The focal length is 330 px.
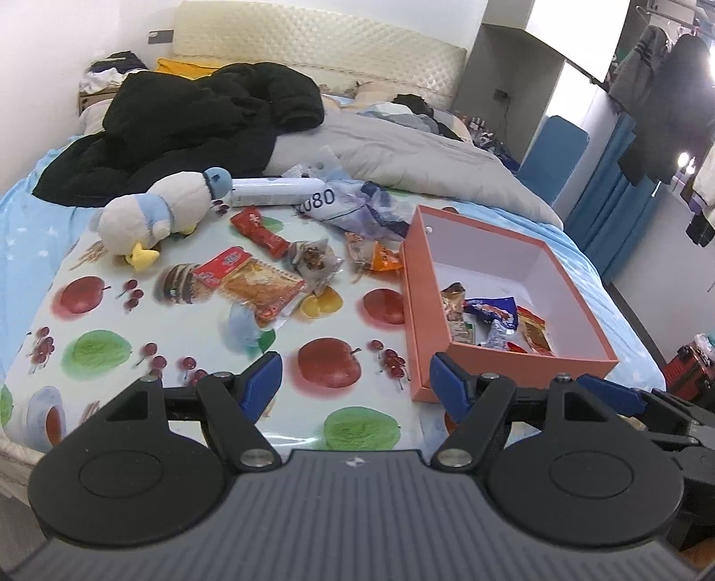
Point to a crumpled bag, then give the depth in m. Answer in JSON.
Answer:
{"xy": [358, 205], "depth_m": 0.640}

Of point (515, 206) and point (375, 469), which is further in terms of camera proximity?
point (515, 206)

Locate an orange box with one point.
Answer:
(586, 355)

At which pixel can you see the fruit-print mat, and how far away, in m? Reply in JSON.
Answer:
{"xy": [188, 321], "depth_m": 0.422}

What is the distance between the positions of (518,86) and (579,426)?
2436 mm

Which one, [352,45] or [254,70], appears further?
[352,45]

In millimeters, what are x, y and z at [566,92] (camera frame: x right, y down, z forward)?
(1295, -1164, 1521)

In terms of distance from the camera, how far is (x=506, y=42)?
163.5cm

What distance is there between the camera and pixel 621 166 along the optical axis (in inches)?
44.78

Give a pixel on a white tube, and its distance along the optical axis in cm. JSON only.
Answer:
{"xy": [273, 185], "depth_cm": 65.8}

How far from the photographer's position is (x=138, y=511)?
37 millimetres

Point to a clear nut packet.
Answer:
[313, 258]

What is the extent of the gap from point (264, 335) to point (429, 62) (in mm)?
2018

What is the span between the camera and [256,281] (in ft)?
1.682

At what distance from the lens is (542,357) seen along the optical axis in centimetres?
35.7

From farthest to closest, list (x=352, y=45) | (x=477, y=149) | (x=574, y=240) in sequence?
(x=574, y=240)
(x=352, y=45)
(x=477, y=149)

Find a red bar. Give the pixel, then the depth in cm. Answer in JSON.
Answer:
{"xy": [259, 227], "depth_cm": 58.4}

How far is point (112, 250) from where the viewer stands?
0.426 m

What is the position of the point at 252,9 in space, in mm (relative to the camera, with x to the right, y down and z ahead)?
(-593, -1529, 1347)

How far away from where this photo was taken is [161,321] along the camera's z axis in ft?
1.336

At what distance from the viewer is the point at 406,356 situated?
47.3cm

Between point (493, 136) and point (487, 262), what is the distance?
1.771m

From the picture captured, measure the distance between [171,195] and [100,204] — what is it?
10.00 inches
